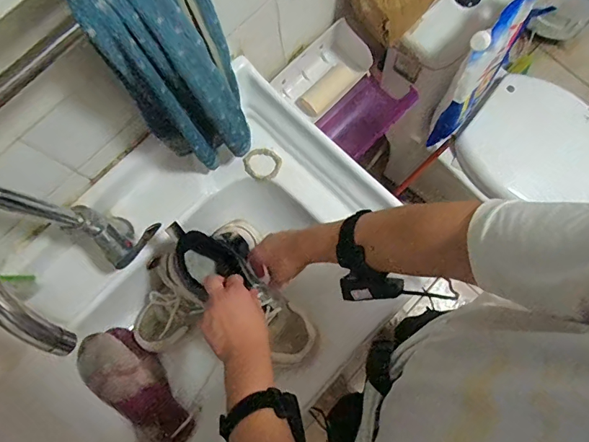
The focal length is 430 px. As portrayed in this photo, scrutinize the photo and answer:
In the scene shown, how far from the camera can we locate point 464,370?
0.362m

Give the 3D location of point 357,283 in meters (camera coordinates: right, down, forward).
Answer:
(0.074, 0.072, 0.486)

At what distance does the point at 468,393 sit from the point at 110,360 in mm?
611

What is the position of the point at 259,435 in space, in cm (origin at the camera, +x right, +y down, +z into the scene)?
(-3.2, 20.6, 41.4)

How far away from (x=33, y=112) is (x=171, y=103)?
17.0 centimetres

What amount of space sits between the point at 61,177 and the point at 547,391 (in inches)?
24.62

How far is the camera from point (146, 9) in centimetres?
39.4

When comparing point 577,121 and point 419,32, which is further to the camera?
point 577,121

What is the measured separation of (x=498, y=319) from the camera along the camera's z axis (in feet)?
1.188

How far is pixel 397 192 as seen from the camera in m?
1.408

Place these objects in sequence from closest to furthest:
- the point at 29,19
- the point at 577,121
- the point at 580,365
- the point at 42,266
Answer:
the point at 580,365 < the point at 29,19 < the point at 42,266 < the point at 577,121

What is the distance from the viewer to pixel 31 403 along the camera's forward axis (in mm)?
631

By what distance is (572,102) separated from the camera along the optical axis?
1.003 meters

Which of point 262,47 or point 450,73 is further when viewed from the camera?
point 450,73

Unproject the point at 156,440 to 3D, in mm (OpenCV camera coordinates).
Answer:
(-217, 348, 701)

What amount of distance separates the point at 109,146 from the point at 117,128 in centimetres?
3.0

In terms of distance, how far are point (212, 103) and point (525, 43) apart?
4.535ft

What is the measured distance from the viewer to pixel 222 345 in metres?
0.526

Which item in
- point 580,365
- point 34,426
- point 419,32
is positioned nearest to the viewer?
point 580,365

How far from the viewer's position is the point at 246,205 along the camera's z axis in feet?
2.542

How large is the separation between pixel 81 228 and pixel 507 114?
1.027 meters

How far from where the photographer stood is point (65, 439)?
0.639m
